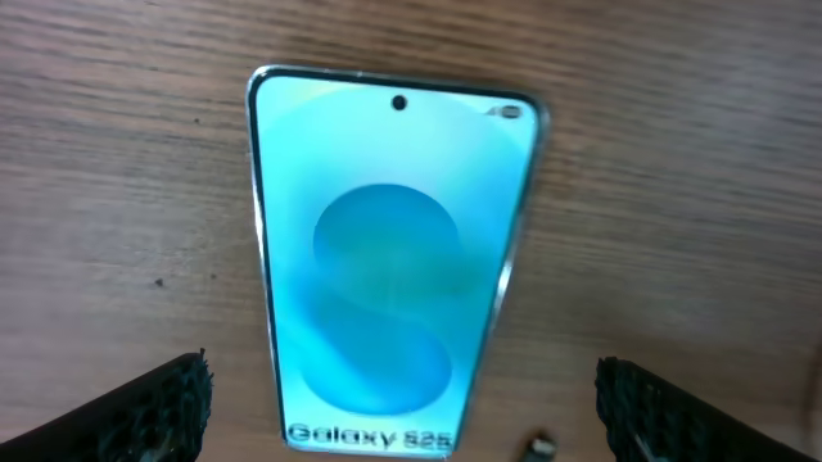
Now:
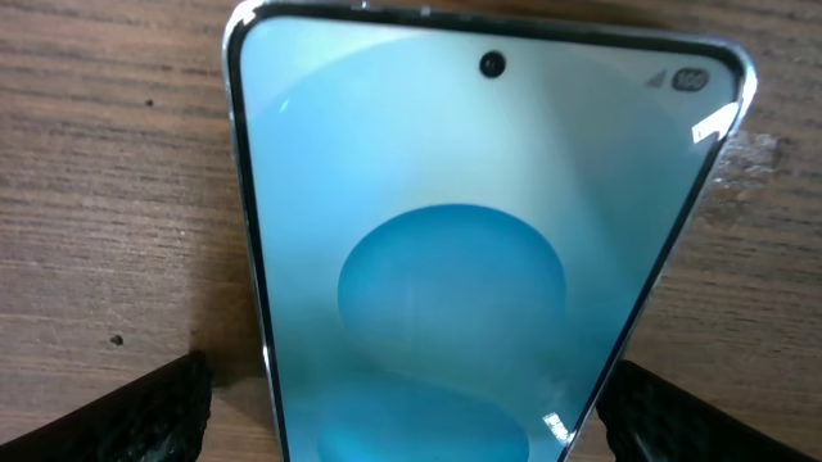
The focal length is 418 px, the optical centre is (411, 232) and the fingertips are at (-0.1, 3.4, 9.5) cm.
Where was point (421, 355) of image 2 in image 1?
[370, 287]
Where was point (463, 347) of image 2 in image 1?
[397, 280]
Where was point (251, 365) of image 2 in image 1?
[253, 300]
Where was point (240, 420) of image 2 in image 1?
[243, 347]
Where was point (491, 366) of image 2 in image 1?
[417, 295]
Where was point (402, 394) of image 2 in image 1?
[359, 317]
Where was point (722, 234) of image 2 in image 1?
[563, 207]
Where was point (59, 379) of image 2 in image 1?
[115, 313]
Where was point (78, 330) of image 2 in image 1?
[133, 274]
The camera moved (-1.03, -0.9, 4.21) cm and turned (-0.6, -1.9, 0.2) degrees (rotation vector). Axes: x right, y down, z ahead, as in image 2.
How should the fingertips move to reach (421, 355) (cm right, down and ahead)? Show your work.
Same point in image 1: (370, 287)
Lens distortion: small
With the camera's turn undone = (370, 287) rotated by (0.6, 1.9, -0.2) degrees = (384, 283)
Parallax in y = 283 - 355 = -72 px
Pixels from centre = 283 - 232 = 51 px
Depth = (focal length * move down - pixels from centre * move ahead) / parallax = (418 * (-0.9) - 51 * 4.21) / (-72) = (-376.2 - 214.71) / (-72) = -590.91 / (-72) = 8.2 cm
Right of the camera = (x - centre x) * depth / focal length = (421 - 411) * 8.2 / 418 = 0.2 cm
Down from the camera = (y - centre y) * depth / focal length = (355 - 232) * 8.2 / 418 = 2.4 cm
Offset = (right, down, depth) - fingertips = (0.2, 2.4, 8.2) - (-0.1, 3.4, 9.5) = (0.3, -1.0, -1.3) cm
Between the fingers? maybe
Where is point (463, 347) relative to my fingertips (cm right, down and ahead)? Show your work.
Same point in image 1: (397, 280)
Lens distortion: small
With the camera's turn undone = (397, 280) rotated by (0.6, 1.9, -0.2) degrees = (411, 276)
Parallax in y = 276 - 347 = -71 px
Pixels from centre = 276 - 232 = 44 px
Depth = (focal length * move down - pixels from centre * move ahead) / parallax = (418 * (-0.9) - 44 * 4.21) / (-71) = (-376.2 - 185.24) / (-71) = -561.44 / (-71) = 7.9 cm
Right of the camera = (x - centre x) * depth / focal length = (463 - 411) * 7.9 / 418 = 1.0 cm
Down from the camera = (y - centre y) * depth / focal length = (347 - 232) * 7.9 / 418 = 2.2 cm
Offset = (right, down, depth) - fingertips = (1.0, 2.2, 7.9) - (-0.1, 3.4, 9.5) = (1.1, -1.2, -1.6) cm
Between the fingers? no
